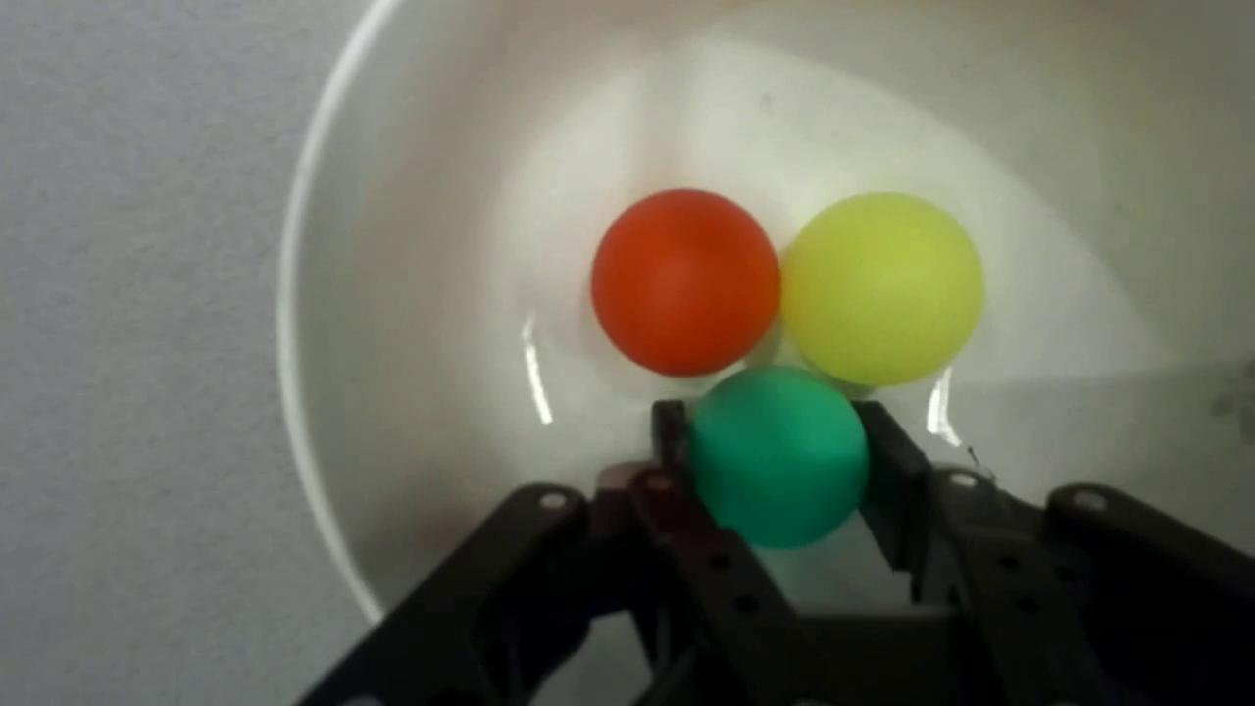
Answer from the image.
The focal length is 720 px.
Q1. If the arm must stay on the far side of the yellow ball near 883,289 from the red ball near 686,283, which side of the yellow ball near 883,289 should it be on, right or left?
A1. Right.

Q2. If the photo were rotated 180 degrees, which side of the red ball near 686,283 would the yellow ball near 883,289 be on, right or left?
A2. Left.

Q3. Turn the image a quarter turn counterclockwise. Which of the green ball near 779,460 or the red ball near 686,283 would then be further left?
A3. The red ball.

